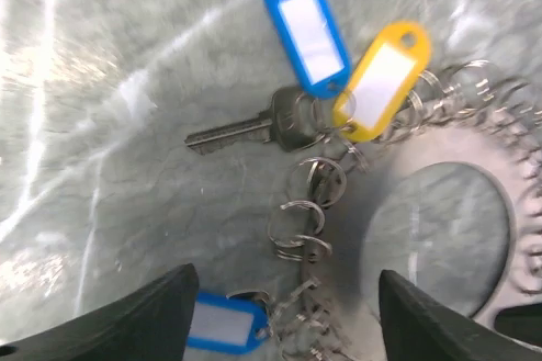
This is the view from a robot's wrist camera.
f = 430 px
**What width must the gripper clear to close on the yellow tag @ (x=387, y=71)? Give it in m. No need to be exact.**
Around 0.02m across.

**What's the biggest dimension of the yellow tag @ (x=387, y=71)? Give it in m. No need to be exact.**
0.05m end to end.

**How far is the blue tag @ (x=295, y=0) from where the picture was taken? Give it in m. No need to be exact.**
It's roughly 0.15m from the lens.

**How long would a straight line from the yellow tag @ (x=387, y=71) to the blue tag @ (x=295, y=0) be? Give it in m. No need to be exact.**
Roughly 0.04m in a straight line.

